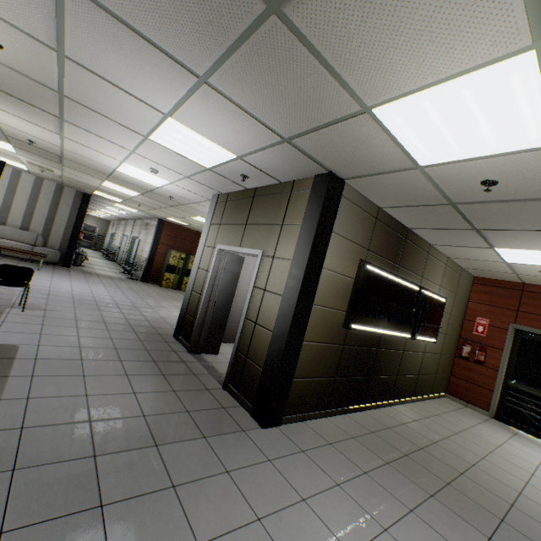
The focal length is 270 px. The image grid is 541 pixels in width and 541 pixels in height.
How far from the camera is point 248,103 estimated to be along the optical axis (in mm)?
2492

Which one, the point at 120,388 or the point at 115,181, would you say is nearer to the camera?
the point at 120,388

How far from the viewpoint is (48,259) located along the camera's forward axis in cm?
1070

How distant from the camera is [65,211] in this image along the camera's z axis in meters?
11.3

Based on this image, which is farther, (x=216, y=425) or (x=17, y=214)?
(x=17, y=214)

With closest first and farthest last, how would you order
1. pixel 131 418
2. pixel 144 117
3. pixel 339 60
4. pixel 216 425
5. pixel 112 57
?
1. pixel 339 60
2. pixel 112 57
3. pixel 131 418
4. pixel 216 425
5. pixel 144 117

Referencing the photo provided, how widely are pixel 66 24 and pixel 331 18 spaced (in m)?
2.10

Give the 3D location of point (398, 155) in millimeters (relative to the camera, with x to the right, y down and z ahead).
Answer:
(1267, -1133, 2676)

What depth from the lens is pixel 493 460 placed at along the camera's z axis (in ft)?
13.6

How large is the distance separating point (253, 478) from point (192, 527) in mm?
720

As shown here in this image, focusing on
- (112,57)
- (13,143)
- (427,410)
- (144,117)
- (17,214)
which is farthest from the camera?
(17,214)

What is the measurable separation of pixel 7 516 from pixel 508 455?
6435 millimetres

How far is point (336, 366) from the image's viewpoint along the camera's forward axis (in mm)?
4086

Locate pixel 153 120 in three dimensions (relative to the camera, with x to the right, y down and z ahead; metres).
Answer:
(-1.44, -1.84, 3.33)

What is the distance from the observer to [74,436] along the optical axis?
7.79ft

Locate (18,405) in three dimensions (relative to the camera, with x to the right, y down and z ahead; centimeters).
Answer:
(-240, 128, 257)

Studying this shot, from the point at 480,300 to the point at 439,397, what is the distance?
2.72 metres

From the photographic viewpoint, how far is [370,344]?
458cm

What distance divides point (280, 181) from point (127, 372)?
3584 mm

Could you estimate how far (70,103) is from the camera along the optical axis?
3.48m

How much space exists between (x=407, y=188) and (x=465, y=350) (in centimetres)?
573

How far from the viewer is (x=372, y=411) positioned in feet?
15.8

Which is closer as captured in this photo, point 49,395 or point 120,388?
point 49,395
